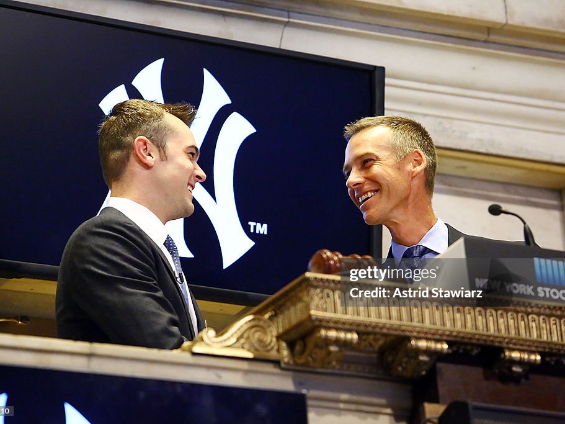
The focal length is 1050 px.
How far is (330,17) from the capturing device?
18.5 ft

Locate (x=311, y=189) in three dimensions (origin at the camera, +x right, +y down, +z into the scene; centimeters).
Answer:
(14, -11, 494)

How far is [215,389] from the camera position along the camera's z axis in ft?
6.02

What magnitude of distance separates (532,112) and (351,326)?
14.0ft

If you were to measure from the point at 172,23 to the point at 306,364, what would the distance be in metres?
3.59

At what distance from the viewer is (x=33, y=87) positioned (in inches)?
177

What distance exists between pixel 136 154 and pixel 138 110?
226 mm

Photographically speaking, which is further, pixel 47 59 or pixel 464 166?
pixel 464 166

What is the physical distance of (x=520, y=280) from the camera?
202cm

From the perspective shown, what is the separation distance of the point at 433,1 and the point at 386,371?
4.12 metres

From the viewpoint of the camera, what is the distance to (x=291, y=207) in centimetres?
488

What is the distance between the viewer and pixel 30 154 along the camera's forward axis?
14.3 feet

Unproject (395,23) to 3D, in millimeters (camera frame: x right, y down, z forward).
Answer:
(623, -1032, 5749)

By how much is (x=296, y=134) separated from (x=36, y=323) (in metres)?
1.49

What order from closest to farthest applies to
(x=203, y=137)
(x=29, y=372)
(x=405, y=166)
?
(x=29, y=372) → (x=405, y=166) → (x=203, y=137)

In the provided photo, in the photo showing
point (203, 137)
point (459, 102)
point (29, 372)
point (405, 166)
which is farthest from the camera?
point (459, 102)

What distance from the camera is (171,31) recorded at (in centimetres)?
490

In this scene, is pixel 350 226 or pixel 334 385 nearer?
pixel 334 385

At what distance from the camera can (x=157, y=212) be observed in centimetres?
308

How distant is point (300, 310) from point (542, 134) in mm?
4277

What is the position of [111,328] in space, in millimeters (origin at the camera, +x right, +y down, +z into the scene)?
(-389, 266, 2383)

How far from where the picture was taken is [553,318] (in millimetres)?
1985

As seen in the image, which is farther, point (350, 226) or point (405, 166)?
point (350, 226)
